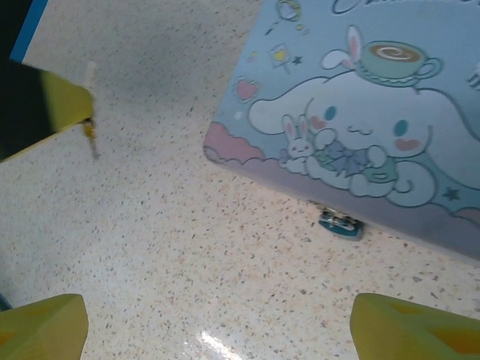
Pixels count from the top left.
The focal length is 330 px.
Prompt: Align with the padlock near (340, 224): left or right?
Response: Right, no doubt.

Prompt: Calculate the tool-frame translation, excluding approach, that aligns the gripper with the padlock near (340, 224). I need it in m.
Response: Move the gripper 0.072 meters to the right and 0.031 meters down.

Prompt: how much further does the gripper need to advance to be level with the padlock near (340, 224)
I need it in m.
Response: The padlock near (340, 224): 0.093 meters.

